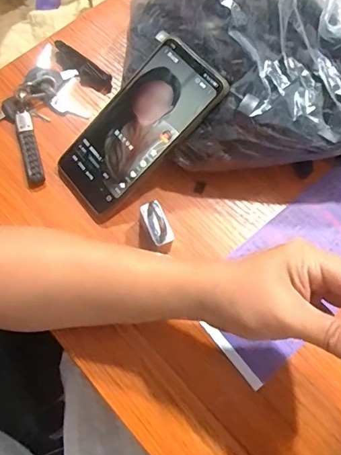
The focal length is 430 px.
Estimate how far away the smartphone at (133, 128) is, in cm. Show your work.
Opposite edges: (202, 59), (76, 196)
Physical size parallel to the image plane: about 17.2 cm
Apparent size = sqrt((202 - 76)^2 + (196 - 59)^2) = 186 px
Depth = focal length * physical size / apparent size = 430 * 17.2 / 186 = 39.8 cm
